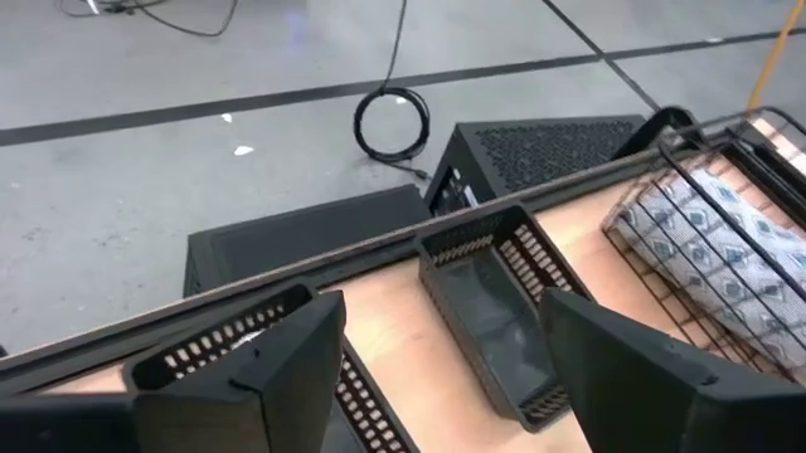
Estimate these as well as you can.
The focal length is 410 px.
Say whether the arm needs to shift left or right to align with the dotted pack seen at (x=705, y=227). Use a full sentence.

With the gripper as reference, the dotted pack seen at (x=705, y=227) sits to the right.

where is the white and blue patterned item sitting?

It's in the black wire basket on the right side of the table.

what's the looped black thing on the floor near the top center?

a coiled cable

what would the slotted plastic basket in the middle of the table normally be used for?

It's for holding and organizing small items.

